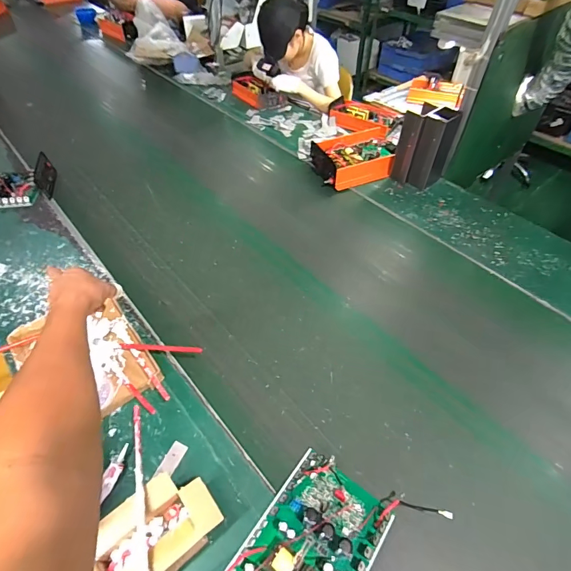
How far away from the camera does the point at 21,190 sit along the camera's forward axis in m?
1.20

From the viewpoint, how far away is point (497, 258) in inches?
40.13

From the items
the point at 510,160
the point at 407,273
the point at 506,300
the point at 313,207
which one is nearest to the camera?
the point at 506,300

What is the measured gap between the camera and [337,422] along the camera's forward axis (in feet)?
2.44

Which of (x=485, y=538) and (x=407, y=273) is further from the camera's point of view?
(x=407, y=273)

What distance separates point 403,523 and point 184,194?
3.726ft

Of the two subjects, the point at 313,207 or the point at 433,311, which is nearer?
the point at 433,311

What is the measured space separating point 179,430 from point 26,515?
0.53m

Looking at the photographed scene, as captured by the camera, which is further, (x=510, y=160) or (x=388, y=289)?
(x=510, y=160)

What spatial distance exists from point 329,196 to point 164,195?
569 mm

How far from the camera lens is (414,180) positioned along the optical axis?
3.978 feet

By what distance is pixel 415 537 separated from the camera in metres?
0.61

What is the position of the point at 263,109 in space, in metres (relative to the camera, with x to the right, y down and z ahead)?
(-0.098, -0.789, 1.625)

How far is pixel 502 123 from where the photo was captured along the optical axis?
4.197ft

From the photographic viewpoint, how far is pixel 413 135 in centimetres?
113.2

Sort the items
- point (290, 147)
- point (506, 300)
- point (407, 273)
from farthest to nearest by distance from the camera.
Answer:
point (290, 147), point (407, 273), point (506, 300)

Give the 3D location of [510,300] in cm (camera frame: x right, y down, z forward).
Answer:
(62.2, 4.0, 100.2)

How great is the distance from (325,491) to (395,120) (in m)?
1.36

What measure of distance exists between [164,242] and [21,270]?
384 mm

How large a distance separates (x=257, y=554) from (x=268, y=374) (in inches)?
12.96

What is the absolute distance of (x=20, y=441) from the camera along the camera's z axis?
0.26 metres

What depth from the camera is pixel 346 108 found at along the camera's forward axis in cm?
153.2

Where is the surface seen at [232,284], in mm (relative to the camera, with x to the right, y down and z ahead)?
(-140, -4, 964)
